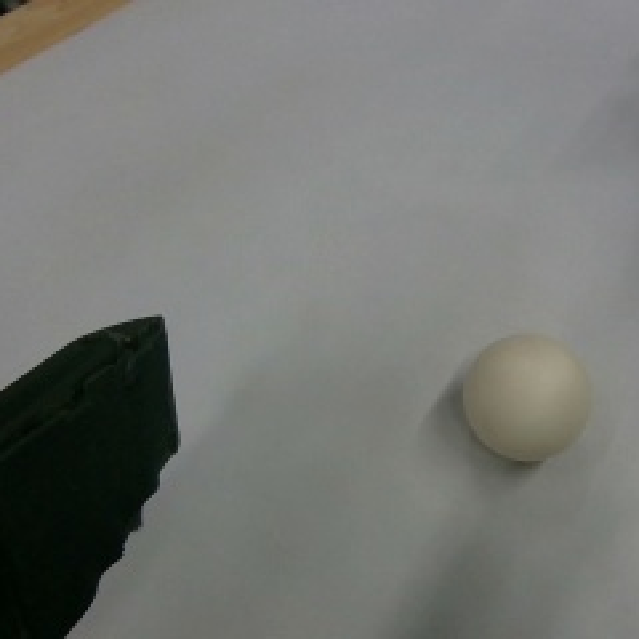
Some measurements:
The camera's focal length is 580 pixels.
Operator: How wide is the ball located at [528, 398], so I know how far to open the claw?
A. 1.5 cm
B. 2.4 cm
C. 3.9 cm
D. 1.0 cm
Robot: C
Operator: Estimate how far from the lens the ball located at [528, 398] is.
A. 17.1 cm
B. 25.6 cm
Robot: A
